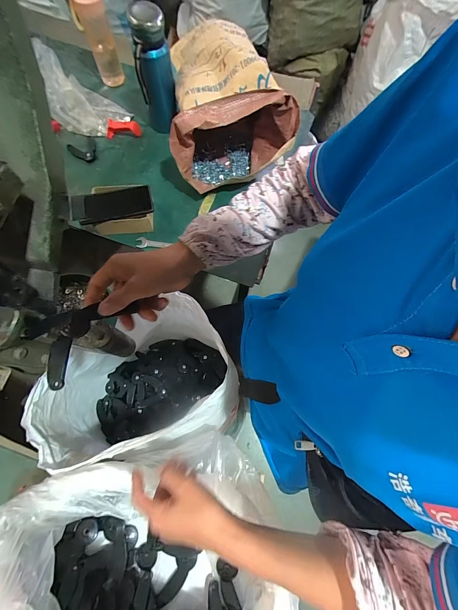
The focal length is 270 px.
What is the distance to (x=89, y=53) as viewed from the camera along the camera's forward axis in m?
0.670

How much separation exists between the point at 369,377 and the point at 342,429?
6.4 cm

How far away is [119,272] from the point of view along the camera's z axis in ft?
1.011

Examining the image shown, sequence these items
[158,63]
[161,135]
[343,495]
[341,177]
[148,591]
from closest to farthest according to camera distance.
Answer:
[341,177]
[343,495]
[148,591]
[158,63]
[161,135]

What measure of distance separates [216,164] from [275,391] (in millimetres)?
607

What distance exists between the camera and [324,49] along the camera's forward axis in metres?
1.435

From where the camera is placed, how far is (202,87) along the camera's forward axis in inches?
22.26

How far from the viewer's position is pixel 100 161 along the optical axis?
2.137ft

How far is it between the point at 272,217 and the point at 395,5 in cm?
106.3

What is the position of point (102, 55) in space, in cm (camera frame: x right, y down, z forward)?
(-30.5, -59.9, 64.2)

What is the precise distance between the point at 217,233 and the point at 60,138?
0.585 m

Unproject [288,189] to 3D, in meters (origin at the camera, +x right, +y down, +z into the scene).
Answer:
(0.072, -0.141, 0.325)

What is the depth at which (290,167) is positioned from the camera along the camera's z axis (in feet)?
1.089

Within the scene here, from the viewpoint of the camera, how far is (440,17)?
787 millimetres

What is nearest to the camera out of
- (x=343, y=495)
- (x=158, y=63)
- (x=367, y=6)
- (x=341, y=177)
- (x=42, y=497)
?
(x=341, y=177)

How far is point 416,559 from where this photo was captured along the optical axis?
0.855 feet

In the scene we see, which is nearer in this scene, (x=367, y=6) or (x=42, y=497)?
(x=42, y=497)

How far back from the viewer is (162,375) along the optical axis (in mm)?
716

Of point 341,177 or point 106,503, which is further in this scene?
point 106,503

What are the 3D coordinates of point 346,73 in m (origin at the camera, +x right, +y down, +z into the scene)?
(0.723, -1.427, 1.651)

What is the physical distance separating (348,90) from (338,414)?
1873mm

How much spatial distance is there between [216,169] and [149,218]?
0.847 ft

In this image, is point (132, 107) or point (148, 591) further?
point (132, 107)
